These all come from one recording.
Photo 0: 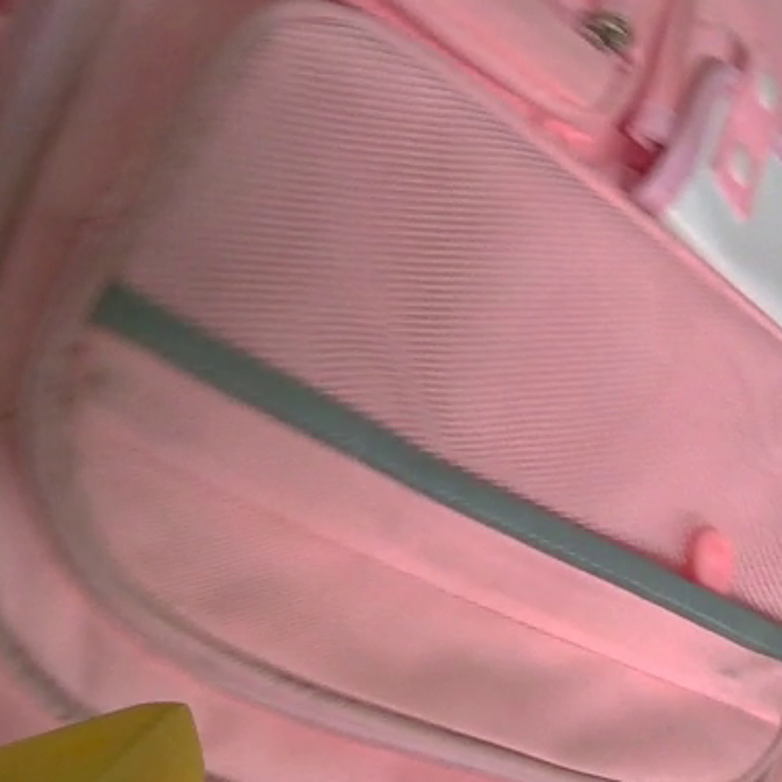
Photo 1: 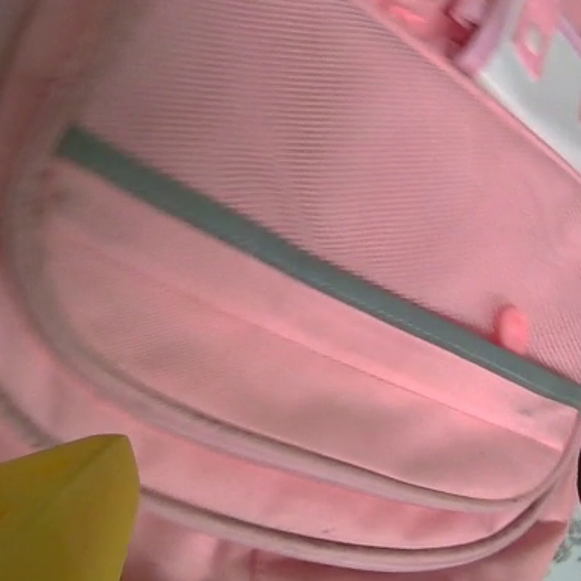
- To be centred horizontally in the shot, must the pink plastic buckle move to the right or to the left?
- left
